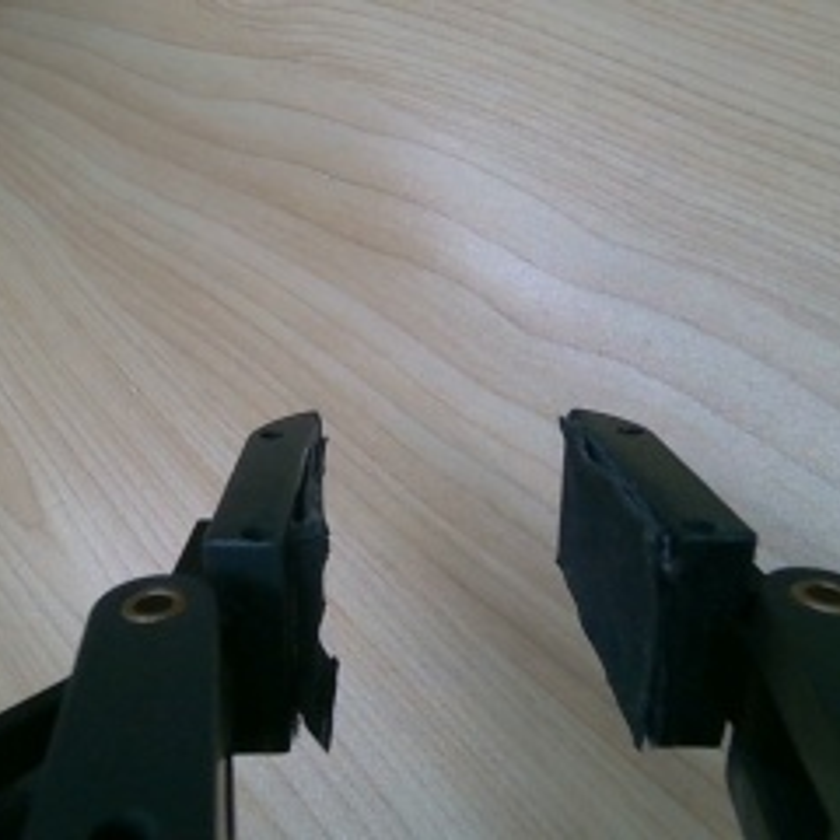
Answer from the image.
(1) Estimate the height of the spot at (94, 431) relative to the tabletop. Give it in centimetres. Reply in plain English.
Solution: Relative to the tabletop, the height of the spot at (94, 431) is 0.0 cm.
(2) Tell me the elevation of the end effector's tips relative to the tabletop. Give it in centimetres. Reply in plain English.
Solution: To bring its tips level with the tabletop, the hand must descend 4.5 cm.
